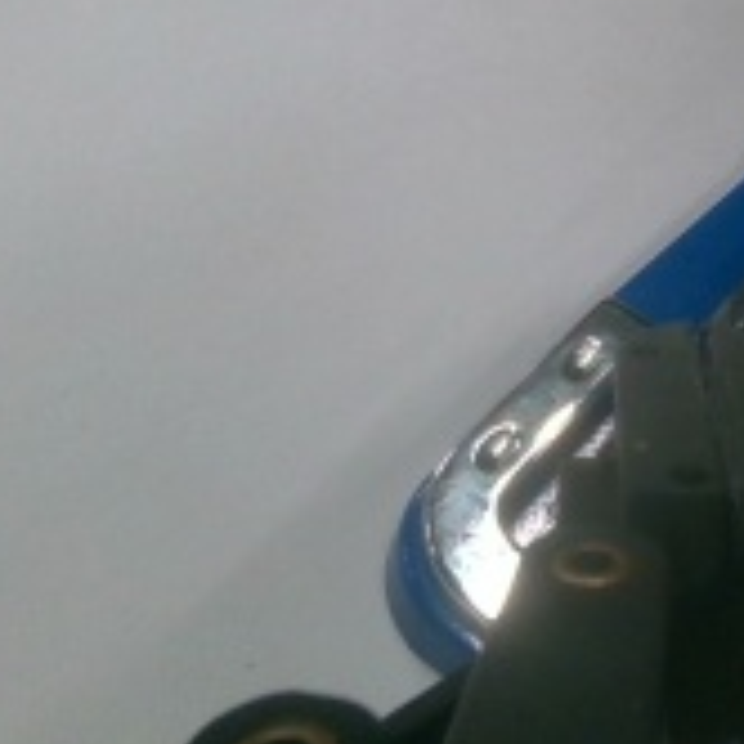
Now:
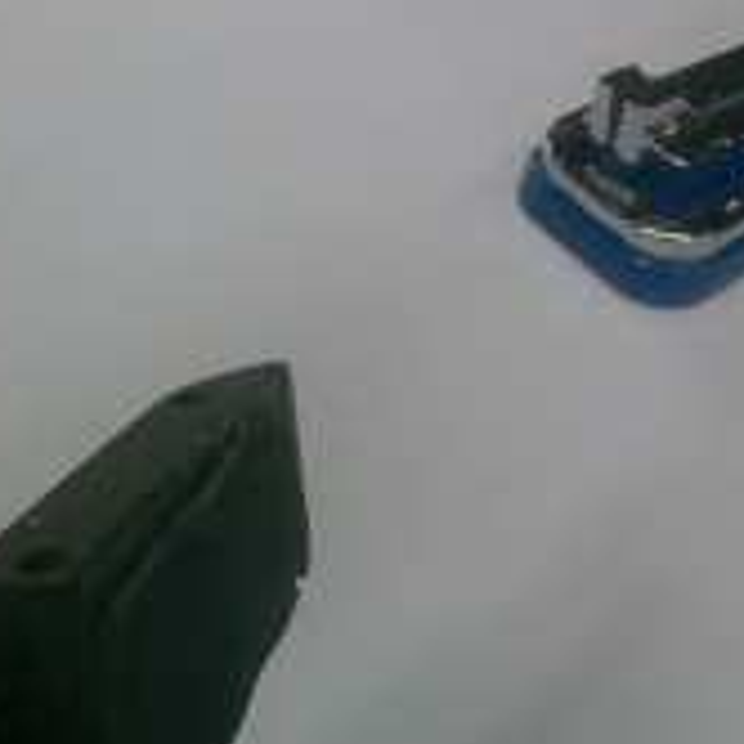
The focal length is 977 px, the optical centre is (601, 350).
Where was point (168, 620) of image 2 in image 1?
on the gripper
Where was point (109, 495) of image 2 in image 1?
on the gripper
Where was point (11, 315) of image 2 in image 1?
out of view
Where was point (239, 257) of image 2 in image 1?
out of view
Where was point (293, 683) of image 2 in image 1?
out of view
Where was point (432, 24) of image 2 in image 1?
[184, 177]
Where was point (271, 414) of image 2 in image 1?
on the gripper
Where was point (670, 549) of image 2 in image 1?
out of view
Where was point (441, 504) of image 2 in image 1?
out of view
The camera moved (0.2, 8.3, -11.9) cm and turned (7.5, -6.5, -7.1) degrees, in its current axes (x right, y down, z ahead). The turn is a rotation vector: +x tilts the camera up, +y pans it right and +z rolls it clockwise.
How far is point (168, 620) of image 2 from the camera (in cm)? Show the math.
In image 1: it moves with the camera, so can't triangulate
Estimated depth ≈ 6.9 cm
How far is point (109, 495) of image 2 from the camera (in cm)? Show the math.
In image 1: it moves with the camera, so can't triangulate
Estimated depth ≈ 7.0 cm
